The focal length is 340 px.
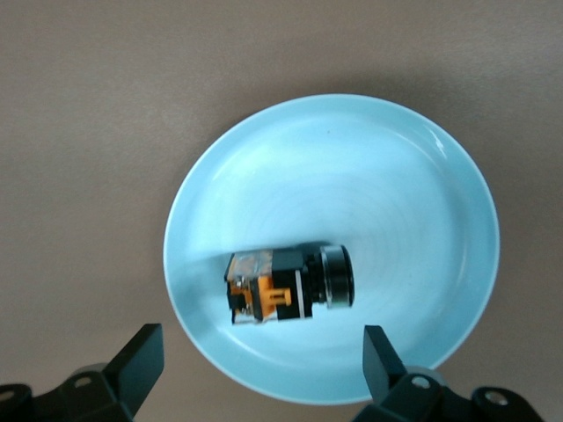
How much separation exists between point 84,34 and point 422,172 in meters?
0.19

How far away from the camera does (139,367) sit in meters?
0.13

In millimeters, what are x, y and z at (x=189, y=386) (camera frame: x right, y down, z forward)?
(-65, 118, 232)

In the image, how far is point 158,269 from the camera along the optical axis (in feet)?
0.69

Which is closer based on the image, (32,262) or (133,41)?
(133,41)

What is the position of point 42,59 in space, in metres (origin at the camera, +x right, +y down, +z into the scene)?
(-0.127, -0.082, 0.177)

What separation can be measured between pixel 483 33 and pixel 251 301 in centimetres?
18.4

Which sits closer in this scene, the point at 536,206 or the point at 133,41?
the point at 133,41

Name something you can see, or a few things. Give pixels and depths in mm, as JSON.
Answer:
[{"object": "shallow light-blue plate", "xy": [422, 184], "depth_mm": 190}, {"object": "blue plate", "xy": [422, 157], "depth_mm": 184}, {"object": "tiny black-and-orange switch", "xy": [288, 285], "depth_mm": 171}]

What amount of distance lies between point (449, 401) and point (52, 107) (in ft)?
0.74

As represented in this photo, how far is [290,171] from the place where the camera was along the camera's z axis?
0.19m

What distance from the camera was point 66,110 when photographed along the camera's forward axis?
184mm

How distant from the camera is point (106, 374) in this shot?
0.374ft

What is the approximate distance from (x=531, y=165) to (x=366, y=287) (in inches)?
4.63

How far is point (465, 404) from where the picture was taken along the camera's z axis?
10.1 centimetres

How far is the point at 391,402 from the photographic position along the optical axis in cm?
9.2

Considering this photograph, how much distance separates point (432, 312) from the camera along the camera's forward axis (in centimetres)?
20.7
